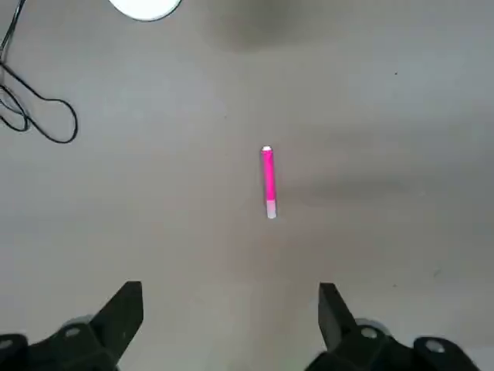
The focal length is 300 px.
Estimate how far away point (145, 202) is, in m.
0.56
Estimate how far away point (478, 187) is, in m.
0.55
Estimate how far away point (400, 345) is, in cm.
9.8
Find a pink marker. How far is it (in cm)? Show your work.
Pixel: (268, 161)
Opposite edges: (266, 146), (272, 217)
Span in the image = √((272 − 266)² + (217 − 146)²) = 71 px
Actual span ≈ 13.3 cm
Depth = focal length × actual span ÷ span in the image = 300 × 13.3 ÷ 71 = 56.2 cm
